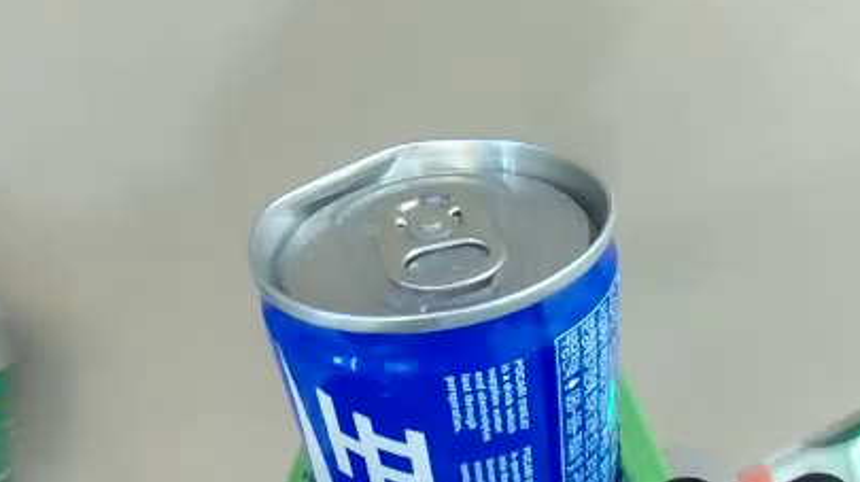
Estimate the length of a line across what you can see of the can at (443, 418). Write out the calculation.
True size: about 4.4 cm
Endpoints: (306, 449), (615, 381)
Size in pixels = sqrt((615 - 306)^2 + (449 - 381)^2) = 316 px
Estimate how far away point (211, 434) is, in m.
0.29
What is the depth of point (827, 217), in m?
0.30
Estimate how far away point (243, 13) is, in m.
0.23
